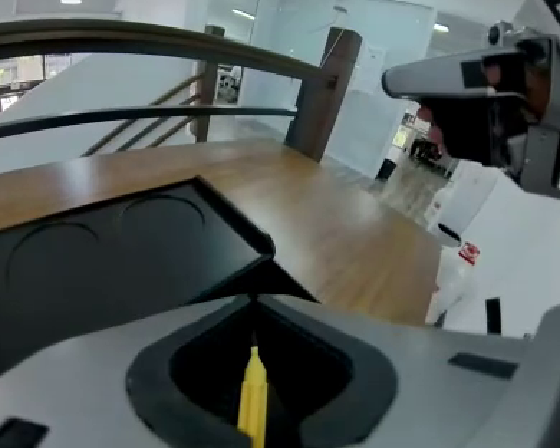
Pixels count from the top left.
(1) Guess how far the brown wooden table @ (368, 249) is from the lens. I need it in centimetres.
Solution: 36.0 centimetres
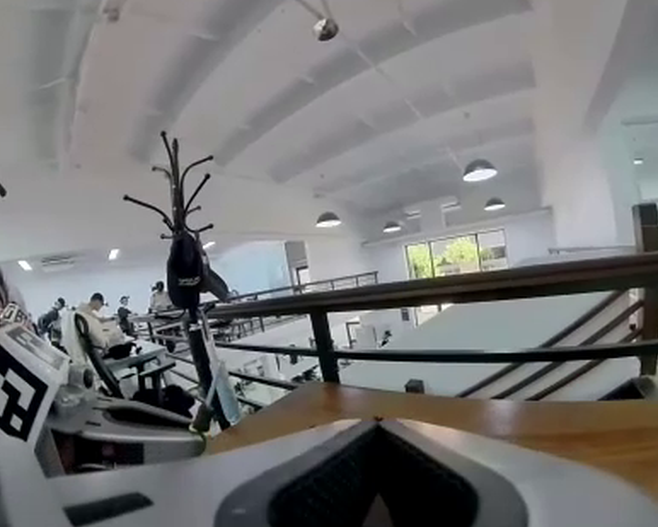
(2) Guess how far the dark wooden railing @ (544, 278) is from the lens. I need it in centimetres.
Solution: 46.8 centimetres
